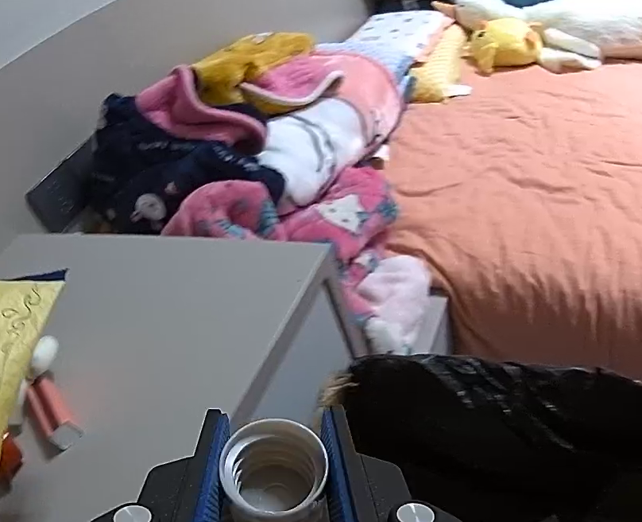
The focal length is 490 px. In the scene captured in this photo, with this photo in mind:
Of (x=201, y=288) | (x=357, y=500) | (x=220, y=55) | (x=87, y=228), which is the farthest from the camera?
(x=220, y=55)

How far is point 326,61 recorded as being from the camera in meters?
0.860

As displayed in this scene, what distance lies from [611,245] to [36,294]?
74.7 cm

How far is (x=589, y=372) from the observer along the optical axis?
320 millimetres

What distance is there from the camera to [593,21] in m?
1.079

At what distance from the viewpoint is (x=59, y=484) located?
264mm

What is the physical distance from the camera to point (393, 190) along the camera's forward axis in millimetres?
880

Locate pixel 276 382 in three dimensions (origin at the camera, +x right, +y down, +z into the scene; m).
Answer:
(-0.029, 0.081, 0.319)

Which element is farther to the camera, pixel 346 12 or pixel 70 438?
pixel 346 12

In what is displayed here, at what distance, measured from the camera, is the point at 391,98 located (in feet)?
3.136

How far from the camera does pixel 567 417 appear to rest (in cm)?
32.3

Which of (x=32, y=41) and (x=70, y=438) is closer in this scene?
(x=70, y=438)

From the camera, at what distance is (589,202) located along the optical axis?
0.740m

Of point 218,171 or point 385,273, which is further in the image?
point 385,273

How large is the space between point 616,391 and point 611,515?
0.168 meters

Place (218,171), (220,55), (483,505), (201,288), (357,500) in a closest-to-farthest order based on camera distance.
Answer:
(357,500) < (201,288) < (483,505) < (218,171) < (220,55)

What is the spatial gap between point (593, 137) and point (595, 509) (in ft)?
2.472

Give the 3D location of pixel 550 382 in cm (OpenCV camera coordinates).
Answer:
(17.4, 8.7, 33.1)

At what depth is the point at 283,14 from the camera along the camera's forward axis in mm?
1147

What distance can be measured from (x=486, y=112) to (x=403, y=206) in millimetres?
393

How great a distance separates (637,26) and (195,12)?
1134mm

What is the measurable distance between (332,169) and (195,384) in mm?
532

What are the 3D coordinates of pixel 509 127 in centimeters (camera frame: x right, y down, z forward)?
(40.2, -28.6, 95.8)
